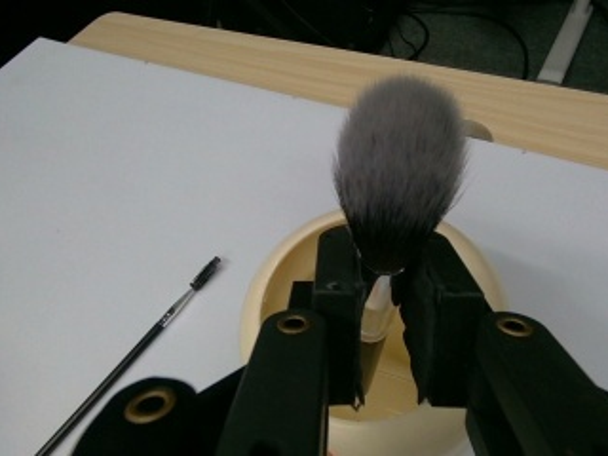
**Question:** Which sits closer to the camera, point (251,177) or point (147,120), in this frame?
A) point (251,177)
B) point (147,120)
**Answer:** A)

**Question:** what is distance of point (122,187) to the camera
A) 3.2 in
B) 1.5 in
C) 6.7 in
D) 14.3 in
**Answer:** D)

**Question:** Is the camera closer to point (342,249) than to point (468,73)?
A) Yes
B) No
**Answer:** A)

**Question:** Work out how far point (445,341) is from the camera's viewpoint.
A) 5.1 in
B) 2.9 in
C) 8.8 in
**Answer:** B)

